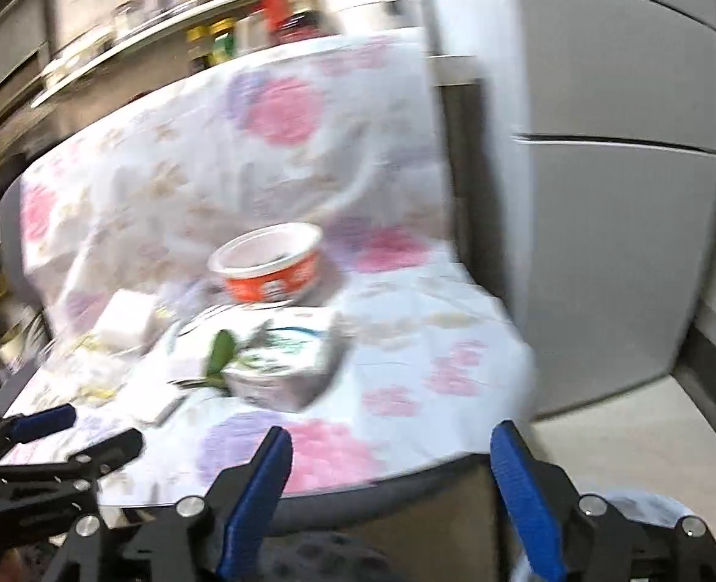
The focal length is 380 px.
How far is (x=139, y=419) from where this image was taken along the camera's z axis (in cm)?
31.3

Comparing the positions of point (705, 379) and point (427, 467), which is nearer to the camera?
point (427, 467)

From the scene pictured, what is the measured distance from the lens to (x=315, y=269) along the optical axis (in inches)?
19.63

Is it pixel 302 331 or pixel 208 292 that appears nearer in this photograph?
pixel 302 331

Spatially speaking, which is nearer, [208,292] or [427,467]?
[427,467]

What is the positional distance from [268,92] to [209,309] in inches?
12.30

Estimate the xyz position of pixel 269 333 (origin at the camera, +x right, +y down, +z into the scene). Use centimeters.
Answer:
(-8.6, 3.9, 35.4)

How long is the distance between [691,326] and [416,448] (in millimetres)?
953

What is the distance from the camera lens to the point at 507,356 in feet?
0.995

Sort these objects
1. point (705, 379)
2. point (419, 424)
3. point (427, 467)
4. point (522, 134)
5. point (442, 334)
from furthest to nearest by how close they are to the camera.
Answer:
1. point (705, 379)
2. point (522, 134)
3. point (442, 334)
4. point (419, 424)
5. point (427, 467)

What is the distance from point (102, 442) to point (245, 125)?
457mm

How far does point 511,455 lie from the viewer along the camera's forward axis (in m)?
0.091

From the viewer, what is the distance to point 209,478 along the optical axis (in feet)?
0.834

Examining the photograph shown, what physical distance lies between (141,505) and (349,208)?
1.443 feet

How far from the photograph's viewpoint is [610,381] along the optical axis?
71.1 cm

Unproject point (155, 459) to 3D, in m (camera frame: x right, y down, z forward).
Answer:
(-0.184, 0.141, 0.276)

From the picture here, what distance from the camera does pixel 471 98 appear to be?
56.5 cm

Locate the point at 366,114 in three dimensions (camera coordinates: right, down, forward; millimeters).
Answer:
(8, -242, 475)

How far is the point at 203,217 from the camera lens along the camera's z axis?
51.9 centimetres

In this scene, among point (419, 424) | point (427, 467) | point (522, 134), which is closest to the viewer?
point (427, 467)

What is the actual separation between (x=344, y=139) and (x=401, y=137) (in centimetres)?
7.7

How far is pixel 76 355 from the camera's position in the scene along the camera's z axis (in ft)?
1.280

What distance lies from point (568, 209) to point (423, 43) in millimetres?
329
